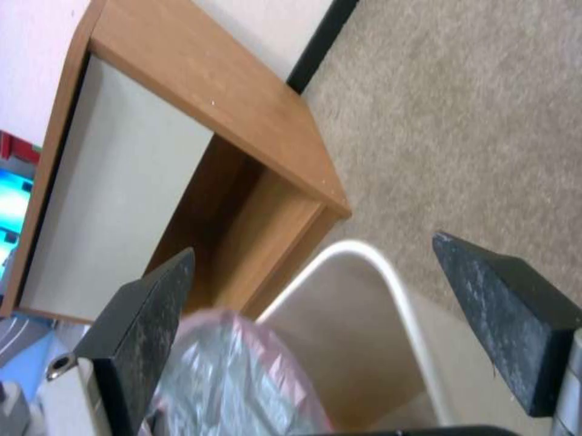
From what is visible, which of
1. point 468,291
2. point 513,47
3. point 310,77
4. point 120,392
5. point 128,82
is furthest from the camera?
point 310,77

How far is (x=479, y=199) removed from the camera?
1.327 feet

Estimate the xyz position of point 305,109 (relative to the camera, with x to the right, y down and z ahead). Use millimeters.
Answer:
(32, -207, 739)

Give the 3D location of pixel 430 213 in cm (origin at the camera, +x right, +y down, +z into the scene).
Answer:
(21.3, -0.7, 45.7)

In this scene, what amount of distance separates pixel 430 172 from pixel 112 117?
45.6 cm

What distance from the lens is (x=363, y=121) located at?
60.7 centimetres

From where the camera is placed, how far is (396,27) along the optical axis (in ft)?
1.989

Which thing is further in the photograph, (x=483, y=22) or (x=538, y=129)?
(x=483, y=22)

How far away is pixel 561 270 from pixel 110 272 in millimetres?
615

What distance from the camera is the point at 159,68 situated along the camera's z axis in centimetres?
36.6

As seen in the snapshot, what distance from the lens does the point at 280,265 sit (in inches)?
24.92

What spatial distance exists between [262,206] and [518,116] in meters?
0.477

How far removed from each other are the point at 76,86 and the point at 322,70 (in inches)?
22.59

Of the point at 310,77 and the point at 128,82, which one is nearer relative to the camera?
the point at 128,82

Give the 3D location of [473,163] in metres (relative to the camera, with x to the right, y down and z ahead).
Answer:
(0.261, -0.061, 0.423)

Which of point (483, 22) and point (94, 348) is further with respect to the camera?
point (483, 22)

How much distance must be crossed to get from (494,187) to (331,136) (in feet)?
1.157

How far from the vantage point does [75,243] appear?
0.433m

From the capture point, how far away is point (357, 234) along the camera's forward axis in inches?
21.49

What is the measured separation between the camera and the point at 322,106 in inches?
28.59

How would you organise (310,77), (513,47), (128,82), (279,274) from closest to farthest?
(128,82)
(513,47)
(279,274)
(310,77)

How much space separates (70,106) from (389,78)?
20.60 inches

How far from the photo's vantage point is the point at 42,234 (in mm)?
407
